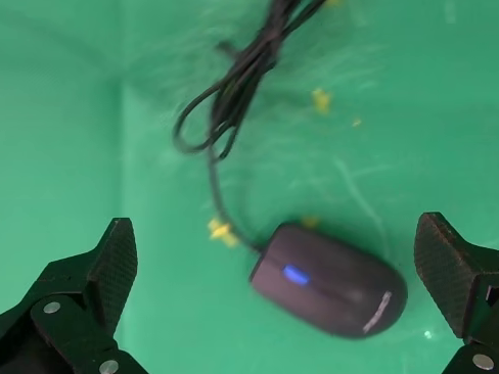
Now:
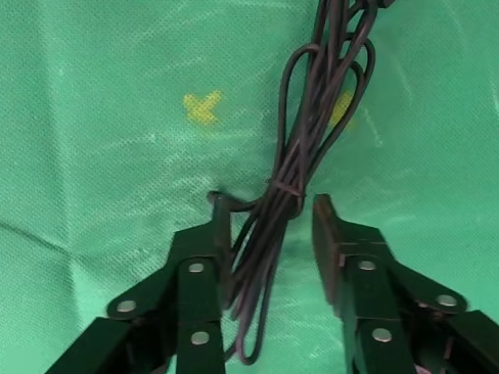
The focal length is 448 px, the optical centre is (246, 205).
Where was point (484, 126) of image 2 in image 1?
[437, 20]
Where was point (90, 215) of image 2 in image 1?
[143, 47]
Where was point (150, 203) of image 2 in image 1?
[188, 44]
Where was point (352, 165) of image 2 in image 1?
[338, 36]
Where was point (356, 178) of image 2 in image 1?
[340, 47]
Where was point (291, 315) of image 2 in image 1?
[281, 149]
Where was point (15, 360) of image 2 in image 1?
[73, 156]
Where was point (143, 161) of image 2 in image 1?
[187, 10]
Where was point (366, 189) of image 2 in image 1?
[347, 57]
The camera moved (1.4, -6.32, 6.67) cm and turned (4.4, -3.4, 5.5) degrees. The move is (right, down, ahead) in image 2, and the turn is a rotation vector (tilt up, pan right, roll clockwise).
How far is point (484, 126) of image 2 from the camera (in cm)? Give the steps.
Same point in image 1: (437, 20)
Lens distortion: small
Without the rotation = (437, 20) rotated by (-4.4, 3.4, -5.5) degrees = (446, 36)
Shift in y = 36 - 126 = -90 px
Pixels from centre = 36 - 205 = -169 px
Depth = (focal length * move down - pixels from centre * move ahead) / shift = (448 * (-6.32) - (-169) * 6.67) / (-90) = (-2831.36 - (-1127.23)) / (-90) = -1704.13 / (-90) = 18.9 cm
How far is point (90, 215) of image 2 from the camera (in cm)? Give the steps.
Same point in image 1: (143, 47)
Lens distortion: small
Without the rotation = (143, 47) rotated by (-4.4, 3.4, -5.5) degrees = (160, 95)
Shift in y = 95 - 215 = -120 px
Pixels from centre = 95 - 205 = -110 px
Depth = (focal length * move down - pixels from centre * move ahead) / shift = (448 * (-6.32) - (-110) * 6.67) / (-120) = (-2831.36 - (-733.7)) / (-120) = -2097.66 / (-120) = 17.5 cm
